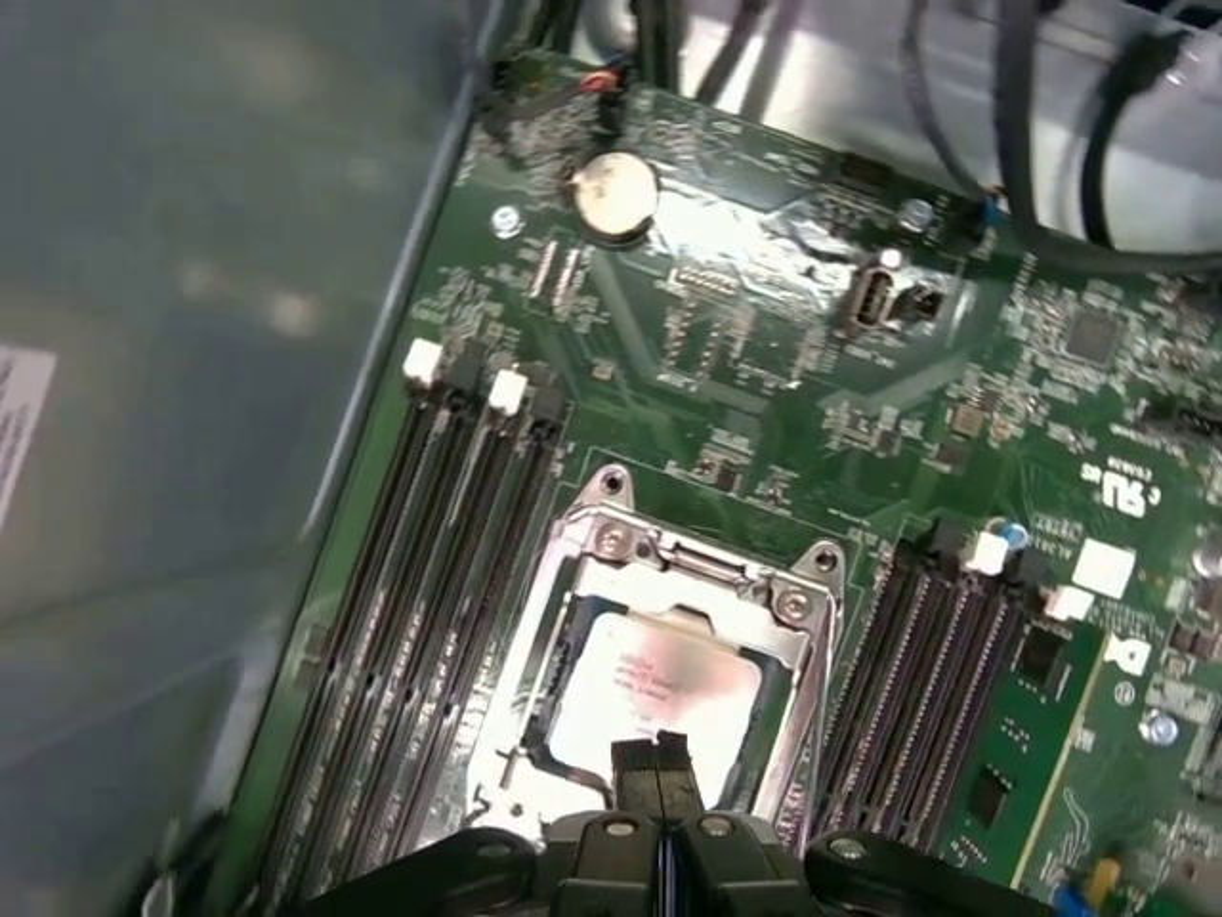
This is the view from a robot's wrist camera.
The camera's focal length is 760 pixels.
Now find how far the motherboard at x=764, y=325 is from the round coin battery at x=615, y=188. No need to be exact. 49 mm
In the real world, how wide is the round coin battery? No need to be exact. 21 mm
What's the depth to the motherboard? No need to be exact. 187 mm
